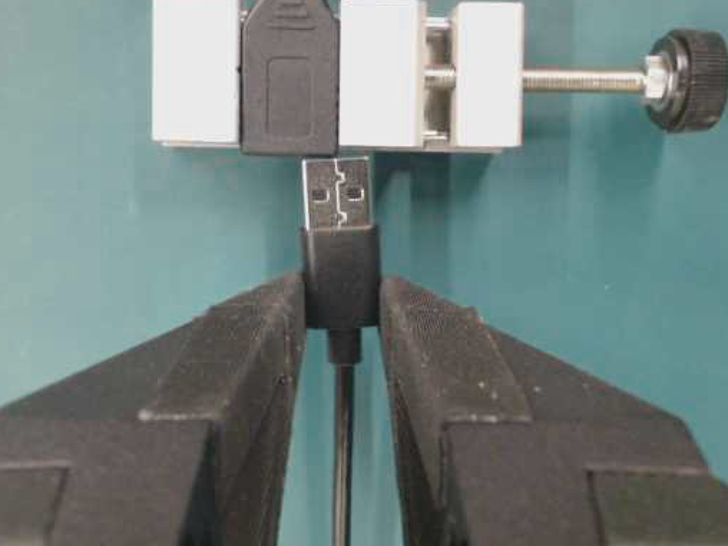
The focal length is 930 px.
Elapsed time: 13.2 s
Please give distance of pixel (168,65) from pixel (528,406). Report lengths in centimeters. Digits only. 8.9
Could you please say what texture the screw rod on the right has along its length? Threaded, with fine ridges
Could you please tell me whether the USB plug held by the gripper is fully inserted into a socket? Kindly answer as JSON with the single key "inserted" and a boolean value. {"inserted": false}
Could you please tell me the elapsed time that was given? 13.2 s
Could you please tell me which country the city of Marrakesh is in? Morocco
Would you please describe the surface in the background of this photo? A plain teal surface
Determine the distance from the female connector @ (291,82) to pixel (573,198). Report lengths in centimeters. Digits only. 6.1
